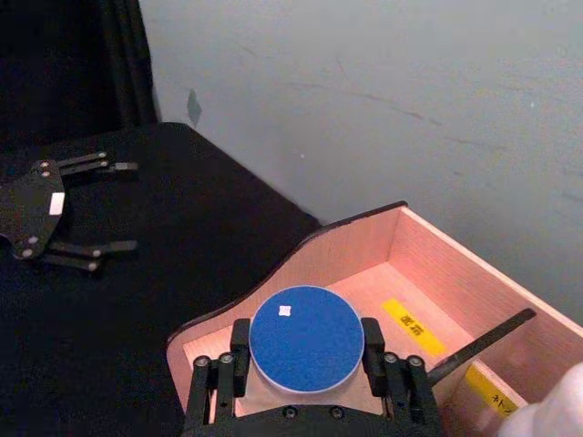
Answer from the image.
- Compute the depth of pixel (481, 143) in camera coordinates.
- 27.5 centimetres.
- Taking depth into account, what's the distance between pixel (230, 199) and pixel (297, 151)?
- 12.4 centimetres.
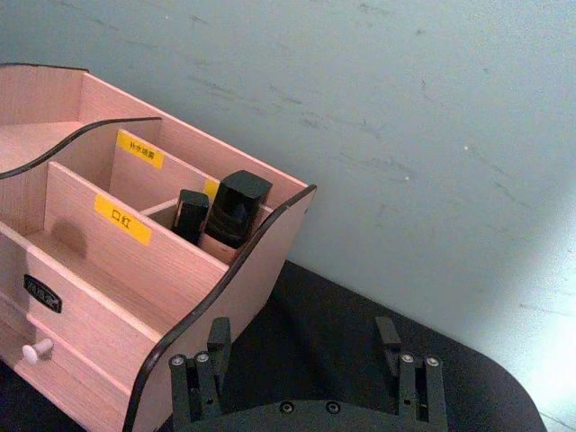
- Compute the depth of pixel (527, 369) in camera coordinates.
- 41.7 centimetres.
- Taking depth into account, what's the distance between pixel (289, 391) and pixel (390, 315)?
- 18.6 centimetres.
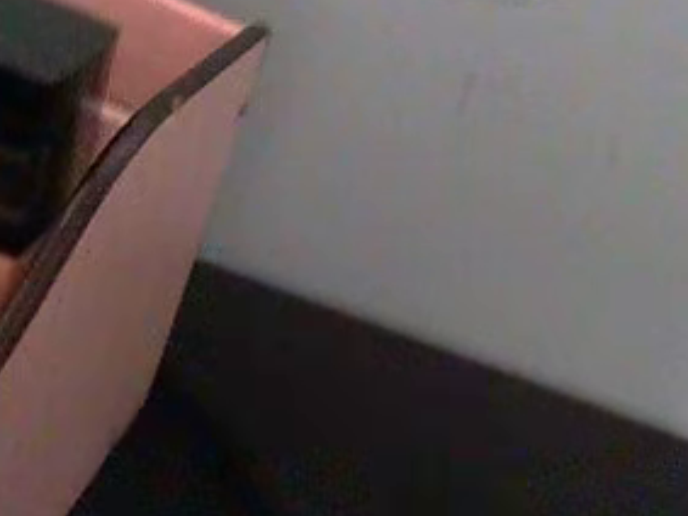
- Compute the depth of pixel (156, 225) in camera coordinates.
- 22.7 centimetres.
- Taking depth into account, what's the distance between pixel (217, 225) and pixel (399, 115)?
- 9.3 centimetres.
